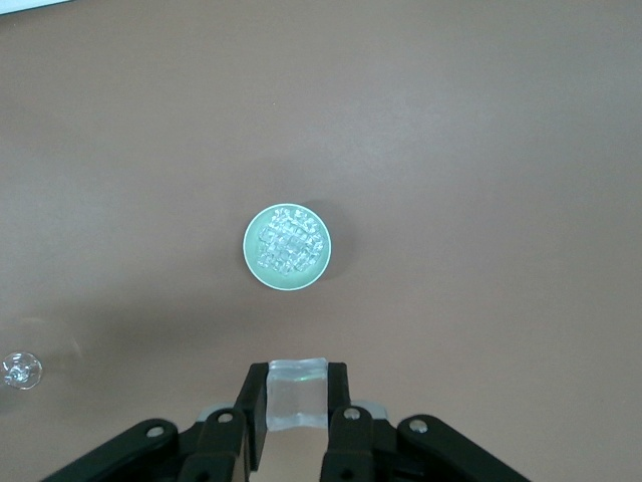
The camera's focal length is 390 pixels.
(1) The bowl near (249,241) is how far from the camera in cm?
Solution: Its depth is about 60.5 cm.
(2) The surface at (18,49) is how far from the camera in cm?
Solution: Its depth is about 61.0 cm.
(3) The surface at (81,75) is how far from the camera in cm?
Solution: Its depth is about 61.4 cm.
(4) The surface at (559,91) is how far from the camera in cm?
Solution: Its depth is about 60.6 cm.
(5) The surface at (340,386) is how far from the camera in cm?
Solution: Its depth is about 13.6 cm.
(6) The surface at (426,418) is how far from the camera in cm?
Solution: Its depth is about 10.9 cm.
(7) i need the depth for the surface at (453,130)
(Unit: cm)
Solution: About 61.7 cm.
(8) Please verify whether the lens is less than 50 cm from the surface at (591,143). (Y/N)
Solution: N
